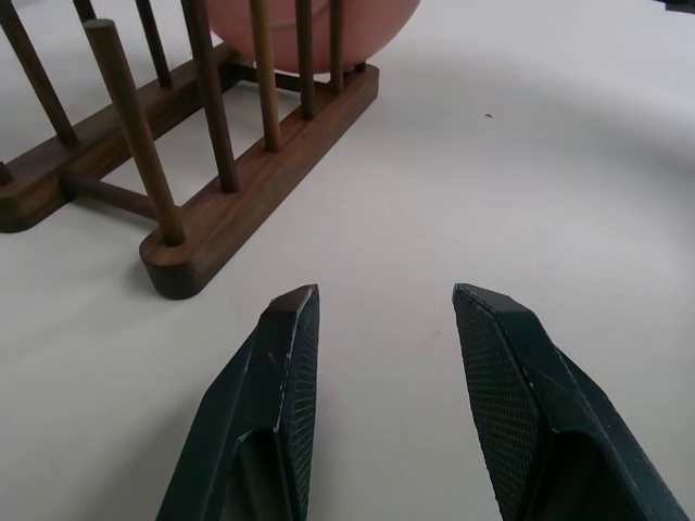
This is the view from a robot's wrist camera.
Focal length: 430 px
depth to the surface at (x=323, y=134): 24.5 cm
estimated depth of the surface at (x=219, y=278): 18.3 cm
the surface at (x=19, y=204) or the surface at (x=223, y=413) farther away: The surface at (x=19, y=204)
